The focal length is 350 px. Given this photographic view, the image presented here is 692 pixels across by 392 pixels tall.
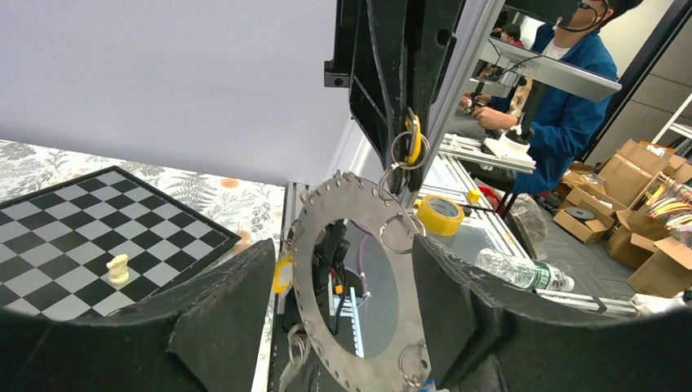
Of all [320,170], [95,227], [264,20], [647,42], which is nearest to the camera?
[95,227]

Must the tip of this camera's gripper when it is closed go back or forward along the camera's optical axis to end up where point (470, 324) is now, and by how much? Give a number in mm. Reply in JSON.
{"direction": "back", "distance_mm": 69}

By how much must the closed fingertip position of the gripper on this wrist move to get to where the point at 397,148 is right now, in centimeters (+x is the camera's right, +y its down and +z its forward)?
(2.8, -4.5, 3.2)

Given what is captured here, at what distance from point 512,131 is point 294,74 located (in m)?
0.958

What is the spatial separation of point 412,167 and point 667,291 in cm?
296.6

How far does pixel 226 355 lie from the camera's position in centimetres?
9.3

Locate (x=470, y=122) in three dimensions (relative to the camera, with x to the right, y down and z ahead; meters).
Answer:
(0.491, -0.310, 1.399)

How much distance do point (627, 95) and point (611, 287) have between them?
2764 millimetres

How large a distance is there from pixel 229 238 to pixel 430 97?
0.512 metres

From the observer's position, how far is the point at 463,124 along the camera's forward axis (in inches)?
55.23

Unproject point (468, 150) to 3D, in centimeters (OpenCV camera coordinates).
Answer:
(46.0, -18.6, 132.9)

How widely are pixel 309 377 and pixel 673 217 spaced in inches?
125.74

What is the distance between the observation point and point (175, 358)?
0.215 feet

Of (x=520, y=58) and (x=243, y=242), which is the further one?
(x=520, y=58)

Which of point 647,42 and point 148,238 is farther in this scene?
point 647,42

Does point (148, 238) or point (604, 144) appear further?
point (604, 144)

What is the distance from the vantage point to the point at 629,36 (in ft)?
11.829

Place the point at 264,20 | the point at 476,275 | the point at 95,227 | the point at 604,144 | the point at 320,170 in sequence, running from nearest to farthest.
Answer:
the point at 476,275 → the point at 95,227 → the point at 264,20 → the point at 320,170 → the point at 604,144

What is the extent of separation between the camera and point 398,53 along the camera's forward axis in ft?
0.581

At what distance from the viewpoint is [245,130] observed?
30.15 inches

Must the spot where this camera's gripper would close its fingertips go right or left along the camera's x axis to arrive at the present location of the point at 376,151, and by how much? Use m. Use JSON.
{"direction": "right", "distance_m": 0.019}

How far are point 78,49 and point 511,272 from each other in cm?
93.8

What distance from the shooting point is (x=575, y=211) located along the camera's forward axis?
9.683 feet

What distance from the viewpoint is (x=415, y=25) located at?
17.9 cm

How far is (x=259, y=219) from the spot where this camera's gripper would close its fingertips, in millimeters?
585

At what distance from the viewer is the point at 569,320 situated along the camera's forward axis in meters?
0.060

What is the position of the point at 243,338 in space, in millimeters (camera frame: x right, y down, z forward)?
(-32, 43, 107)
